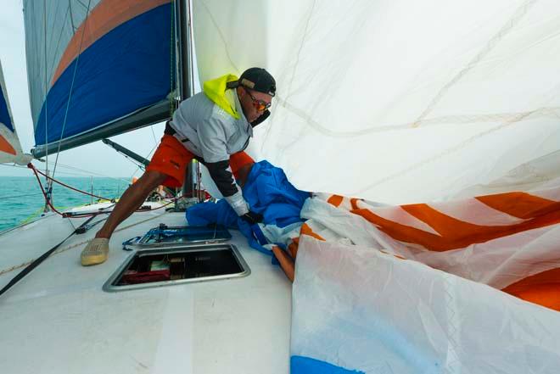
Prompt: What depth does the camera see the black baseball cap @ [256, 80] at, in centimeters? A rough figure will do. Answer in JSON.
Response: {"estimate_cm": 153}

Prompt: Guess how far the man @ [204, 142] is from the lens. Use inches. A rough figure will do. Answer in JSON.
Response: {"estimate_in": 63}

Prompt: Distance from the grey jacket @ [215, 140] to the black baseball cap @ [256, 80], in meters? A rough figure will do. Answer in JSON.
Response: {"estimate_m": 0.36}

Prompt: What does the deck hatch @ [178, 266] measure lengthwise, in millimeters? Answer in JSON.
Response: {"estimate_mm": 663}

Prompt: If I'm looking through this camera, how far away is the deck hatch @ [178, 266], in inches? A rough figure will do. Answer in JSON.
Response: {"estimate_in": 60}

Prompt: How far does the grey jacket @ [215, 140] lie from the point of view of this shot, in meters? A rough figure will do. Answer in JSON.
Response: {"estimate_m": 1.59}

